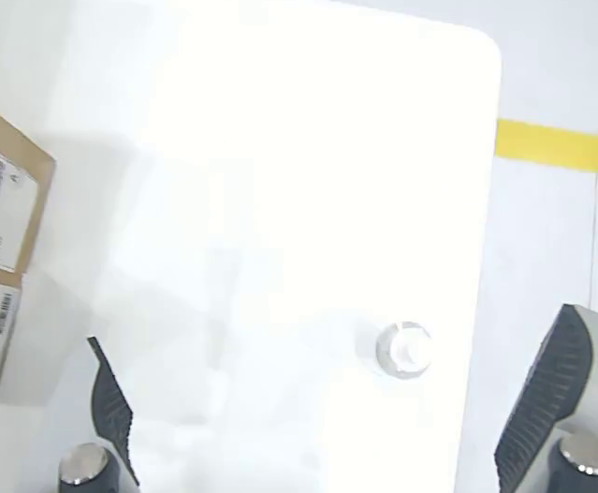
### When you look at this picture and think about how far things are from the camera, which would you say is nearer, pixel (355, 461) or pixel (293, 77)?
pixel (355, 461)

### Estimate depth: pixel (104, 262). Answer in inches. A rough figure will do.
16

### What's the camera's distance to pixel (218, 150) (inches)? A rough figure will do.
16

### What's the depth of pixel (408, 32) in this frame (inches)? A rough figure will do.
17

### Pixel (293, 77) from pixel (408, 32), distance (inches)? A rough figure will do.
5

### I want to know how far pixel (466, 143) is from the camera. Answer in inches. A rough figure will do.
16

